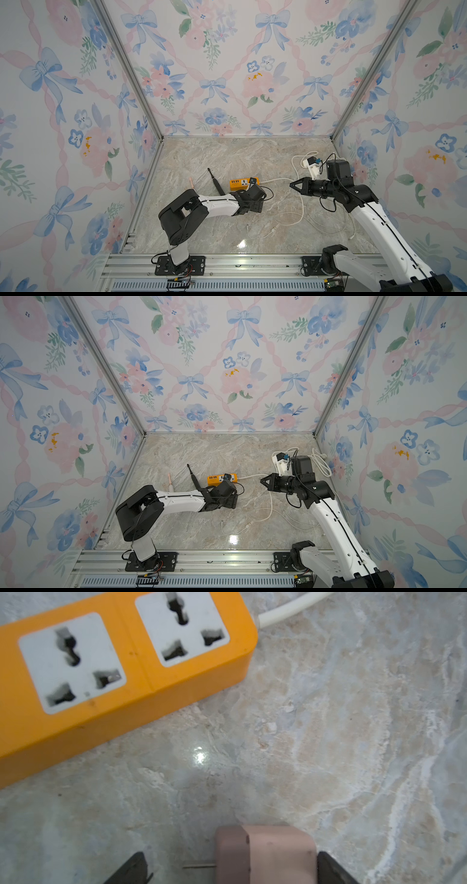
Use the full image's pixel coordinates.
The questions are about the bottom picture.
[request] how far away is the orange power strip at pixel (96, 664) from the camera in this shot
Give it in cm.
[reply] In camera coordinates, the orange power strip at pixel (96, 664) has a depth of 9cm.
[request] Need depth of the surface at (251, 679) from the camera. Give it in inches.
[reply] In camera coordinates, the surface at (251, 679) has a depth of 5in.
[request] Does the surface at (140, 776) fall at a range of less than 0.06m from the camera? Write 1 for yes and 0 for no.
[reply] 0
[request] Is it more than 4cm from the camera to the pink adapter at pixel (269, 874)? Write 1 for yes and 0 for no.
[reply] 1
